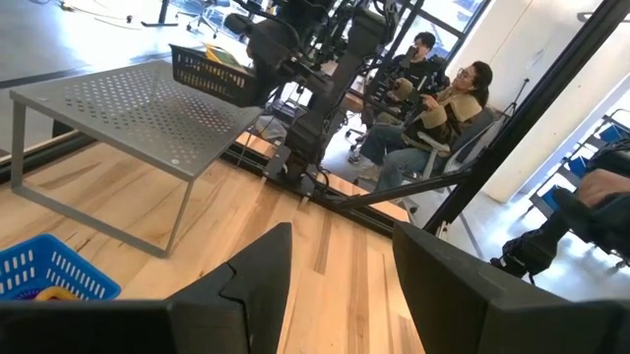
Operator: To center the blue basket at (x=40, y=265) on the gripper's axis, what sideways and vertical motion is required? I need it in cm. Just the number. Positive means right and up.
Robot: (-32.0, -15.5)
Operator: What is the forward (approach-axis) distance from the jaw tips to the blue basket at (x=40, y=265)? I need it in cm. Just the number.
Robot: 20.1
